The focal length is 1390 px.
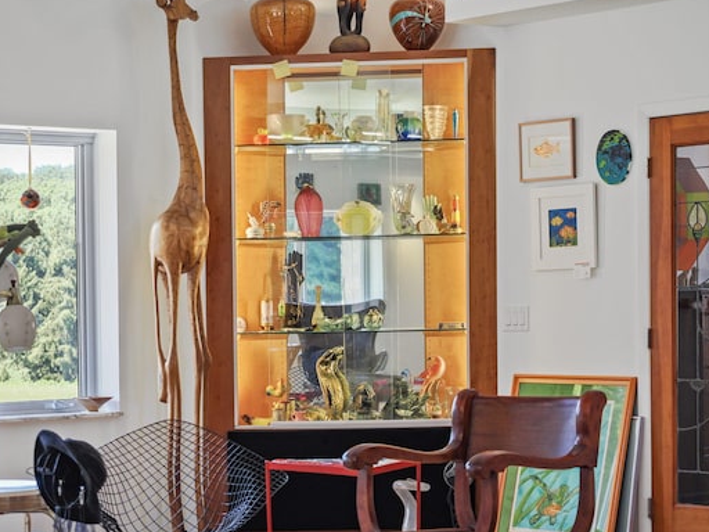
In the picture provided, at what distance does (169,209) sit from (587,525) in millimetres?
2924

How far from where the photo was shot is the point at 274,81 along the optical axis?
7177 millimetres

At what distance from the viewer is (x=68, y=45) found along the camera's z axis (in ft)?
22.2

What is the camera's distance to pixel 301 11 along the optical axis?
7145mm

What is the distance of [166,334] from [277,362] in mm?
591

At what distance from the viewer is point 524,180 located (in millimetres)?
7008

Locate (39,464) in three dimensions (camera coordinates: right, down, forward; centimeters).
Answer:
(-105, 66, 462)

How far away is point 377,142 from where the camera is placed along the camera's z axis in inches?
282

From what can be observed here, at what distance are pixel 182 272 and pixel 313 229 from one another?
771 millimetres

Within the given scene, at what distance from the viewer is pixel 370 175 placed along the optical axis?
7.16 m

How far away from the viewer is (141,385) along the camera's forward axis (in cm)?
696

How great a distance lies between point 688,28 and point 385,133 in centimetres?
161

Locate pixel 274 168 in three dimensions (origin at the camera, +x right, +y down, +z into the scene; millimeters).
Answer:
(-411, -504, 7184)

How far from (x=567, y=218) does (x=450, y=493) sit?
4.92 ft

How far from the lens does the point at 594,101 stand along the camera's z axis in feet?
22.3

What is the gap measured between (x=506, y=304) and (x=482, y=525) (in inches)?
111

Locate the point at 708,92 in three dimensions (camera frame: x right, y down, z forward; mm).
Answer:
(1606, -789, 6363)

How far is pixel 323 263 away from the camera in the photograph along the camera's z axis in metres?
7.13
